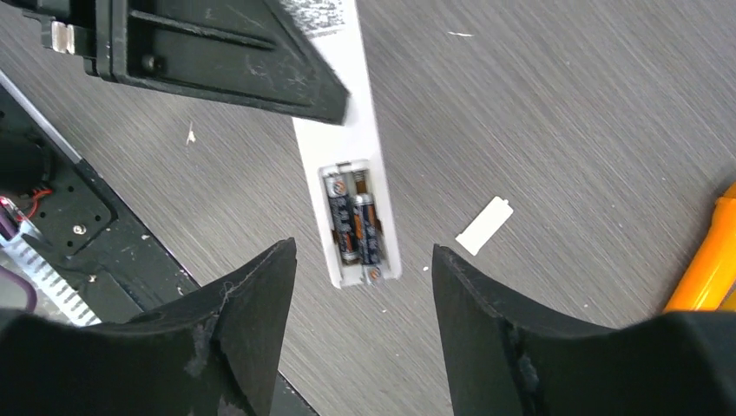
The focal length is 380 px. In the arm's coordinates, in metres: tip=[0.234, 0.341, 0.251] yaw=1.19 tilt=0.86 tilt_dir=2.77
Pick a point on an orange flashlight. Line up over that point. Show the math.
Orange flashlight: pixel (709, 277)
Going straight down, the gripper lands at: (364, 243)
Gap right in the picture ≈ 0.326 m
Gap up in the picture ≈ -0.053 m
Picture right, in the arm's axes = (cos(yaw), sin(yaw)) = (cos(1.19), sin(1.19)) = (0.372, 0.928)
Picture up, in the arm's axes = (-sin(yaw), cos(yaw)) = (-0.928, 0.372)
Move = gap right × picture right + gap up × picture up = 0.326 × (0.372, 0.928) + (-0.053) × (-0.928, 0.372) = (0.170, 0.283) m
New position = tip + move = (0.234, 0.341) + (0.170, 0.283) = (0.404, 0.624) m
Length of the move = √(0.170² + 0.283²) = 0.330 m
Lined up before the move (within 0.02 m)? 0.330 ≥ 0.02, so no
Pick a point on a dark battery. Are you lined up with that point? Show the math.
Dark battery: pixel (338, 197)
Going straight down, the gripper lands at: (364, 243)
Gap right in the picture ≈ -0.012 m
Gap up in the picture ≈ 0.022 m
Picture right, in the arm's axes = (cos(yaw), sin(yaw)) = (cos(1.19), sin(1.19)) = (0.372, 0.928)
Picture up, in the arm's axes = (-sin(yaw), cos(yaw)) = (-0.928, 0.372)
Move = gap right × picture right + gap up × picture up = -0.012 × (0.372, 0.928) + 0.022 × (-0.928, 0.372) = (-0.025, -0.003) m
New position = tip + move = (0.234, 0.341) + (-0.025, -0.003) = (0.209, 0.338) m
Length of the move = √((-0.025)² + (-0.003)²) = 0.025 m
Lined up (within 0.02 m)? 0.025 ≥ 0.02, so no
